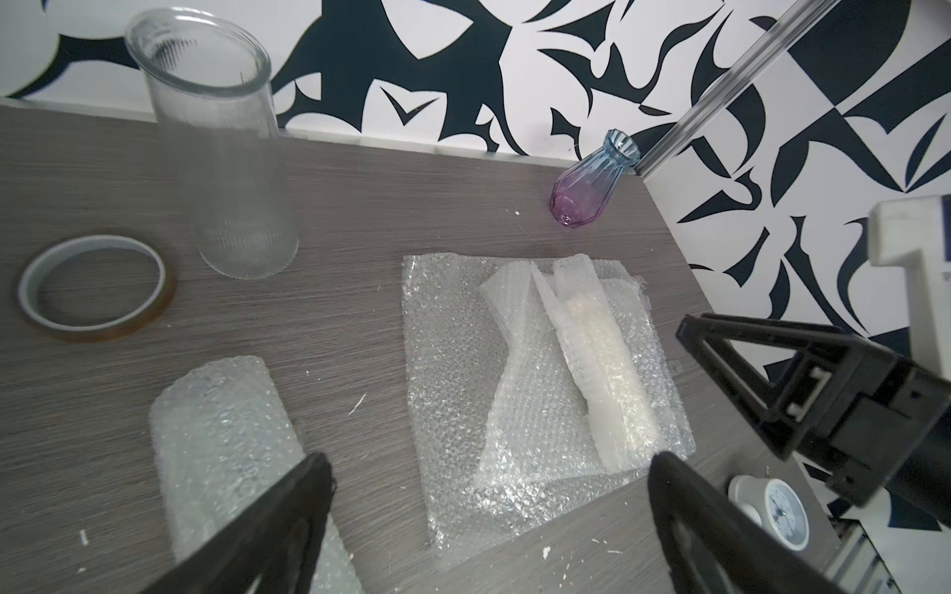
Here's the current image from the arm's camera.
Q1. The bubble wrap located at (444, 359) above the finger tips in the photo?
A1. yes

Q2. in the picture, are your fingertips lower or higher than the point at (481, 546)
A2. higher

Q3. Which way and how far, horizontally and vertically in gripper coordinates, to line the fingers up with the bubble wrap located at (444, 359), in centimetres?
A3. left: 4.7 centimetres and down: 15.8 centimetres

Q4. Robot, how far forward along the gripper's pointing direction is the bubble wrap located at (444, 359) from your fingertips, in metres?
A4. 0.247 metres

